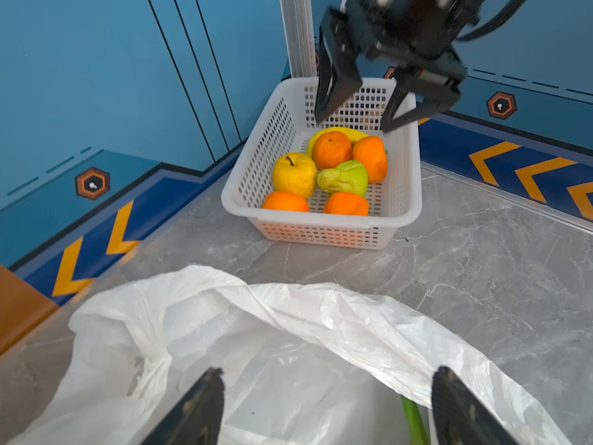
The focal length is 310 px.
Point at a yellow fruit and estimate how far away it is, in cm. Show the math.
Position in the image: (295, 171)
Opposite edges: (274, 168), (315, 179)
Span in the image = √((315 − 274)² + (179 − 168)²) = 42 px
True span ≈ 6.9 cm
Depth = focal length × true span / span in the image = 310 × 6.9 / 42 = 50.9 cm
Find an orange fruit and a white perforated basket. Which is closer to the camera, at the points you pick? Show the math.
Orange fruit: pixel (346, 203), depth ≈ 43.7 cm
White perforated basket: pixel (286, 127), depth ≈ 61.6 cm
Compare the depths: 43.7 < 61.6
Answer: orange fruit
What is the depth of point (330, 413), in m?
0.333
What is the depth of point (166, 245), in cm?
50.0
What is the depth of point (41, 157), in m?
0.384
